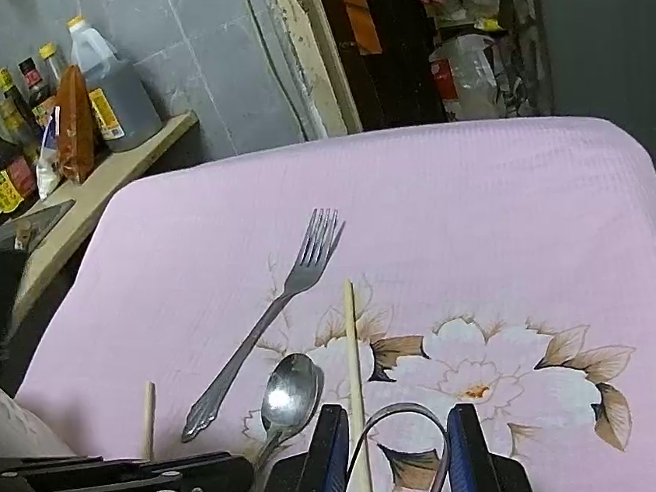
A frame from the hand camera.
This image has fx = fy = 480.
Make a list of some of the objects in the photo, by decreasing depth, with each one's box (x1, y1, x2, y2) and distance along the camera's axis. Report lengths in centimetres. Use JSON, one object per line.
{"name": "large plastic jug", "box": [68, 16, 162, 152], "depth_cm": 63.6}
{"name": "silver fork", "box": [181, 209, 344, 441], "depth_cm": 34.1}
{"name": "metal spoon", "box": [255, 354, 323, 473], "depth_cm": 24.9}

